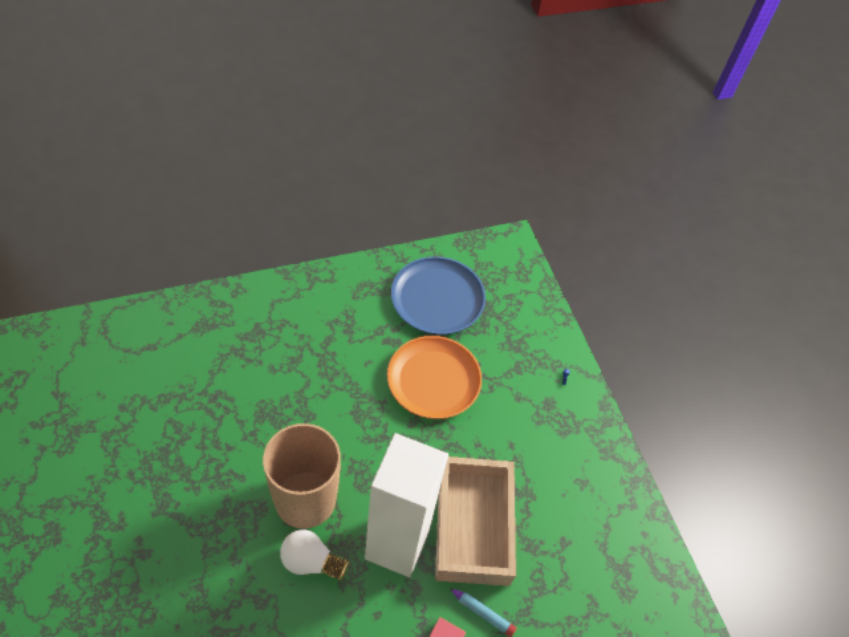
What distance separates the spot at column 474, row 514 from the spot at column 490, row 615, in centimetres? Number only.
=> 12.7
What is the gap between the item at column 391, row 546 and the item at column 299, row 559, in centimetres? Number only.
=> 2.2
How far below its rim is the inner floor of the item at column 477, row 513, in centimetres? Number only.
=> 3.2
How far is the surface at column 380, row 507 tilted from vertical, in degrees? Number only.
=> 0
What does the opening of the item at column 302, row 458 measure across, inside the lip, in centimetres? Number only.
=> 8.3
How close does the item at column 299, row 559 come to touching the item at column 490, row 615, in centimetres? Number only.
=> 12.5
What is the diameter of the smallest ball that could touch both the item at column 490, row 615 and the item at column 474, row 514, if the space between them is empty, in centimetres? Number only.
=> 0.9
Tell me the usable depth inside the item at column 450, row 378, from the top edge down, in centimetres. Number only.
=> 1.2
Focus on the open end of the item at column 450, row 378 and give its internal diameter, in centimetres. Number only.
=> 12.8
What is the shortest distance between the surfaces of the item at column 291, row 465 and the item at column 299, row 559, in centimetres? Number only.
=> 1.1
